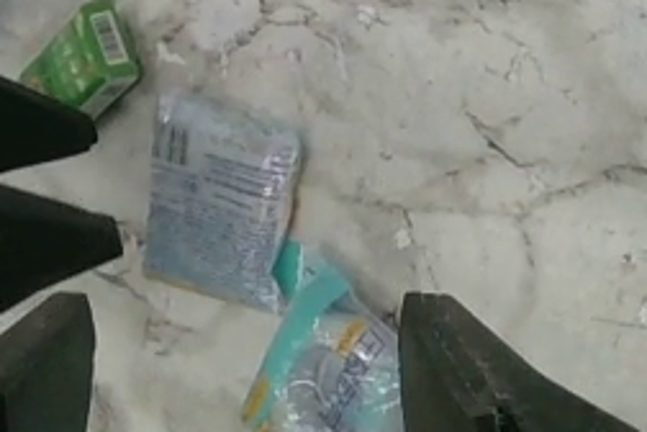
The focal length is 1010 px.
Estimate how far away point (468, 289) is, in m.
0.307
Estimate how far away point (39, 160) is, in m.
0.351
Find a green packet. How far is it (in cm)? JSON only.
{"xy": [86, 68], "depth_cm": 39.6}
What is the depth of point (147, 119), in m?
0.405
